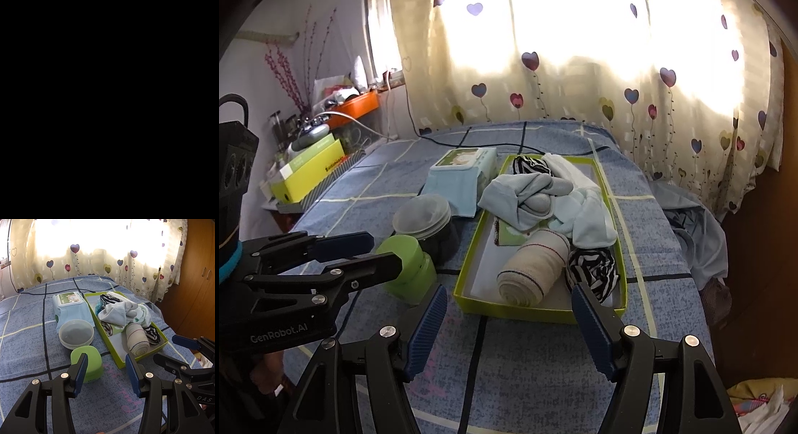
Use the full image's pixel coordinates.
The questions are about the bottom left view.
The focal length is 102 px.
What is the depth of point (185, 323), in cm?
75.8
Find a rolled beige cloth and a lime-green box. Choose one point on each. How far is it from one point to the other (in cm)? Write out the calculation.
Rolled beige cloth: at (137, 341), depth ≈ 20.4 cm
Lime-green box: at (164, 342), depth ≈ 24.6 cm
Offset in the image plane ≈ 9.7 cm
Depth offset = 24.6 − 20.4 = 4.2 cm
Total distance = √(offset in the image plane² + depth offset²) = √(9.7² + 4.2²) = 10.6 cm
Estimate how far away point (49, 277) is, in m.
0.49
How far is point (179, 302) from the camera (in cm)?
77.0
